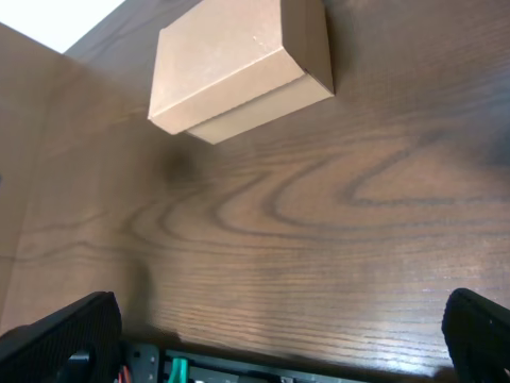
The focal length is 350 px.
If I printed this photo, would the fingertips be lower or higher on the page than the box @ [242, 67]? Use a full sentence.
The fingertips are lower in the photo.
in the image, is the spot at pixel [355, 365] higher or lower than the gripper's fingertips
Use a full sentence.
The spot at pixel [355, 365] is lower in the image.
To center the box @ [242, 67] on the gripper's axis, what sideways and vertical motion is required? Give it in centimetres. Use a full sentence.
The in-plane displacement from the gripper axis to the box @ [242, 67] amounts to 3.6 centimeters left and 4.1 centimeters up.
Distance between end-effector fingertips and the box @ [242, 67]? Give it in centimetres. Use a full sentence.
The distance separating the box @ [242, 67] from the fingertips is 28.0 centimeters.
